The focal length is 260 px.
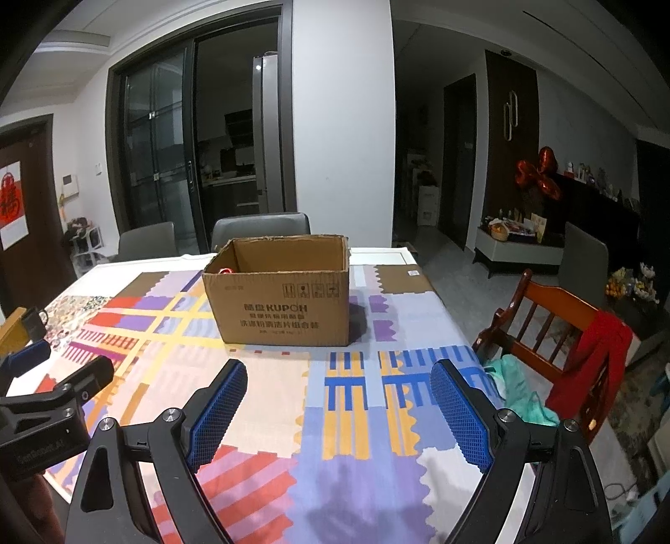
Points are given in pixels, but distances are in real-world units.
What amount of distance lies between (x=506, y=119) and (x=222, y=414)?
9.119ft

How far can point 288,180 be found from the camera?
1.43 meters

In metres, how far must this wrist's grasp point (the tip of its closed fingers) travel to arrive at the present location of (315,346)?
0.32

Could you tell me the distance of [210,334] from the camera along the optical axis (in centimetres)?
46.5

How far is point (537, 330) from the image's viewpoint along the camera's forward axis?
58.46 inches

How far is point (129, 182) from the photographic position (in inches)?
56.75

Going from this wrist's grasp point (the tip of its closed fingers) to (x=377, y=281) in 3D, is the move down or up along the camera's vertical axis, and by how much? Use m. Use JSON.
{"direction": "up", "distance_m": 0.053}

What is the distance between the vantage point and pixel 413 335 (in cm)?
45.8

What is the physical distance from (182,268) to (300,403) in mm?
666

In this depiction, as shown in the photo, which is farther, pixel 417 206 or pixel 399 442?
pixel 417 206

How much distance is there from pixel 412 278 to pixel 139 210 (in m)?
2.13

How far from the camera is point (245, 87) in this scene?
2622 millimetres

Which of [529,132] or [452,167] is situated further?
[452,167]

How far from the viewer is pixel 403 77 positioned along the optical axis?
279.2 cm

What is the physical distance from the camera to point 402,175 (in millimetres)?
3650

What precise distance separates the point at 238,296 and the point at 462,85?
3332 millimetres

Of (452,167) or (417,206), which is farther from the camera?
(417,206)

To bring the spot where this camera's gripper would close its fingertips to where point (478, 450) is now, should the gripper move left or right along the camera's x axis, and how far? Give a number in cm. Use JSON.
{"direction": "right", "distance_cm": 4.4}

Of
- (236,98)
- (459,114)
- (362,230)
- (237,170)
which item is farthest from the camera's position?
(237,170)

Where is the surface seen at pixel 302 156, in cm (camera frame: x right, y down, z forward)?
(-21.1, -76.8, 135.5)

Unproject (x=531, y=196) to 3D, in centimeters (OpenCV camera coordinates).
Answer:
(198.0, -95.1, 199.2)

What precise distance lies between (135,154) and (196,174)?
659mm

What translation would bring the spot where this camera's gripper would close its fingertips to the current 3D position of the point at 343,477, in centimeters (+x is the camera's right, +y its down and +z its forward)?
(0.4, 18.1, 11.0)

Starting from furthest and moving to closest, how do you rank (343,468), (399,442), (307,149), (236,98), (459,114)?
1. (236,98)
2. (459,114)
3. (307,149)
4. (399,442)
5. (343,468)

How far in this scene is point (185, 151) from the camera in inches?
53.48

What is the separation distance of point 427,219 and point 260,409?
145.49 inches

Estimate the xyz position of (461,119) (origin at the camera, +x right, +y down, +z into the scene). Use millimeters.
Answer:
(1500, -2065, 2399)
